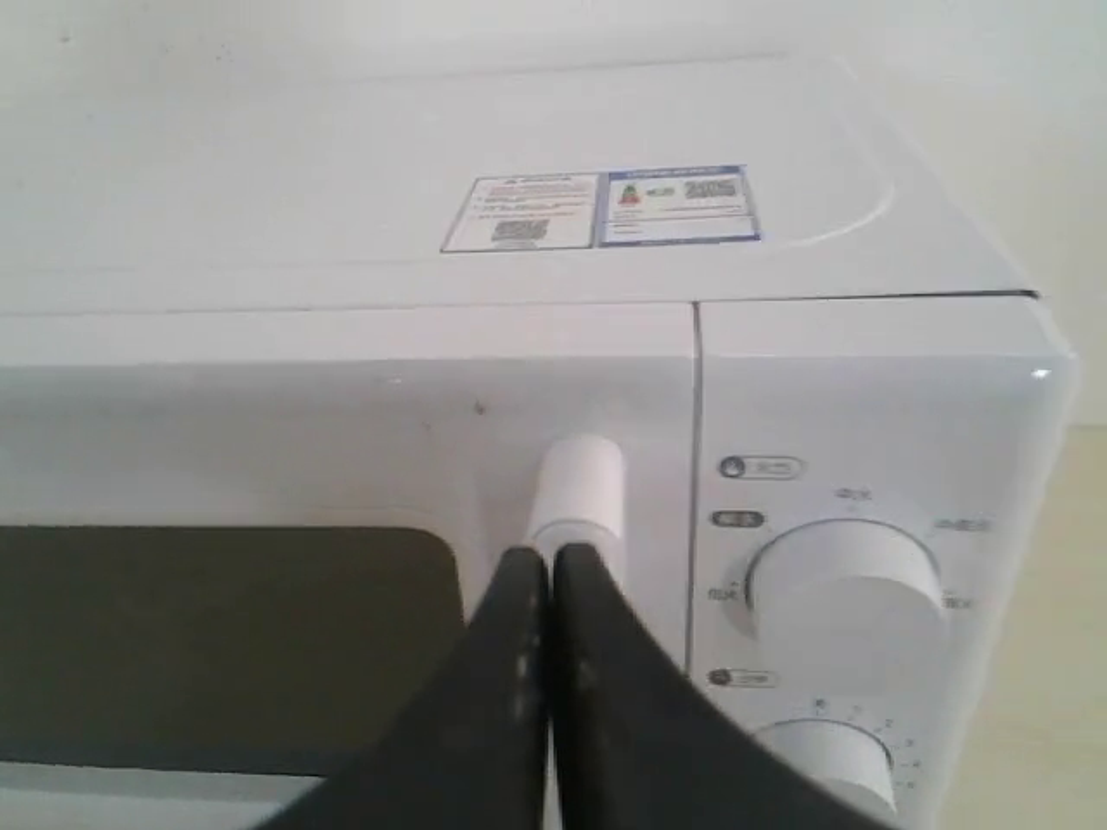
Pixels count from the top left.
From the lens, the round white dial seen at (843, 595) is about 20.7cm away.
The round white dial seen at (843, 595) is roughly 4.5cm across.
